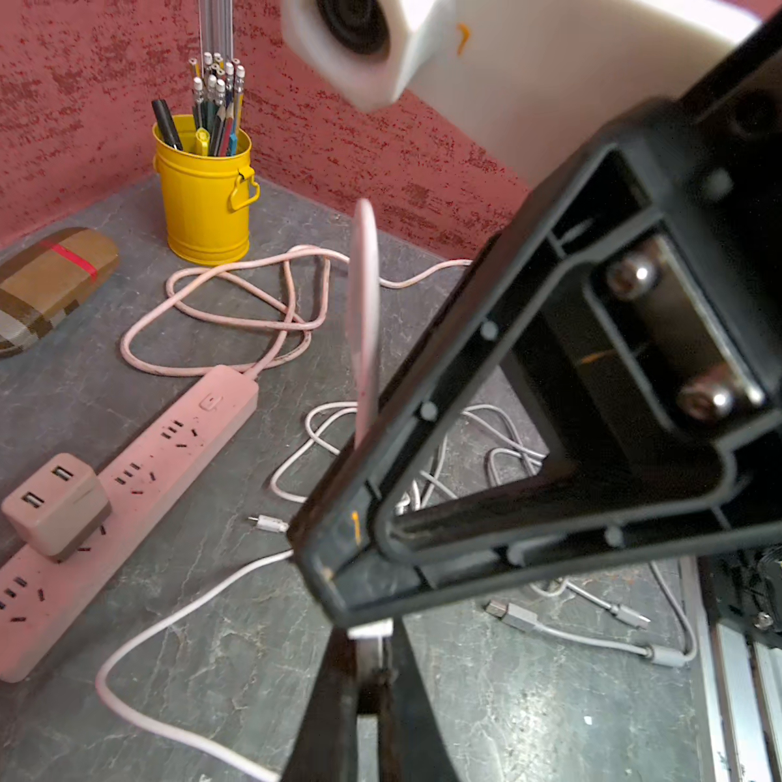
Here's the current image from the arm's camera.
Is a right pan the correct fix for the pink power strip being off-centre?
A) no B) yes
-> A
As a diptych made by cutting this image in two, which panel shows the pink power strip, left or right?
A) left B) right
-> A
